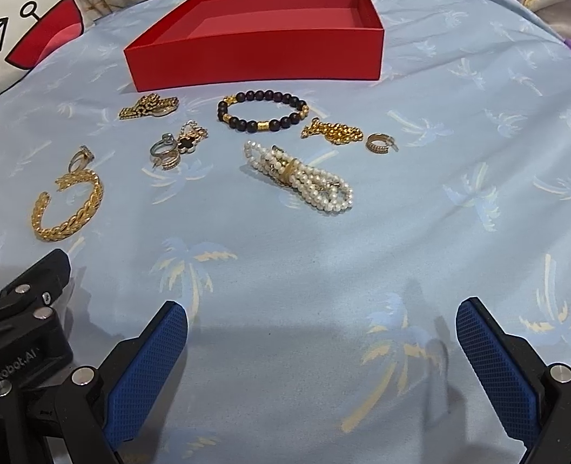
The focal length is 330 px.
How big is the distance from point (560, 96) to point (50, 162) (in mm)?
514

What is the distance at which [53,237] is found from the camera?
0.18 metres

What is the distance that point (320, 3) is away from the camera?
402 mm

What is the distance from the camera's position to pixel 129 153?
0.23 m

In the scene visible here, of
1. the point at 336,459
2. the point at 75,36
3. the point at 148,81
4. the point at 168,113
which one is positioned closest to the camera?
the point at 336,459

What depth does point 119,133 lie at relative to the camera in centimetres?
24.8

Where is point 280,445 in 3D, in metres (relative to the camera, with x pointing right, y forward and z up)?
(-0.004, 0.103, -0.077)

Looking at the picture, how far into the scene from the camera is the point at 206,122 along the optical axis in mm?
241

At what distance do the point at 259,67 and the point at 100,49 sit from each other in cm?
33.5

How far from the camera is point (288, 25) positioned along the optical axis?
37.3cm

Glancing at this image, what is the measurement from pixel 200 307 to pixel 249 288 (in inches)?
0.95

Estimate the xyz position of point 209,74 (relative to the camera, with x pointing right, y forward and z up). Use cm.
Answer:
(-7.2, 27.6, 14.2)

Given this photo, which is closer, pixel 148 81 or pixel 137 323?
pixel 137 323

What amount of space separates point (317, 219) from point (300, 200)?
0.055 feet

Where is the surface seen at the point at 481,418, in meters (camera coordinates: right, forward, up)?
(0.072, 0.098, -0.074)

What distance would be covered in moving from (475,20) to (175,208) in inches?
18.37

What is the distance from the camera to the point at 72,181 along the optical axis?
0.21 metres

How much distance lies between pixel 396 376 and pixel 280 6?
0.49m

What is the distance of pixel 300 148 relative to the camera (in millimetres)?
210

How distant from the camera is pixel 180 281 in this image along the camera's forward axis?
152 millimetres

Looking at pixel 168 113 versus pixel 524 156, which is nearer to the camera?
pixel 524 156

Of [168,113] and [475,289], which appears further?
[168,113]

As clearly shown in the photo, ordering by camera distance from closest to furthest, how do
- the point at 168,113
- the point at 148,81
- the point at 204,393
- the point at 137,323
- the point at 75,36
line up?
the point at 204,393
the point at 137,323
the point at 168,113
the point at 148,81
the point at 75,36
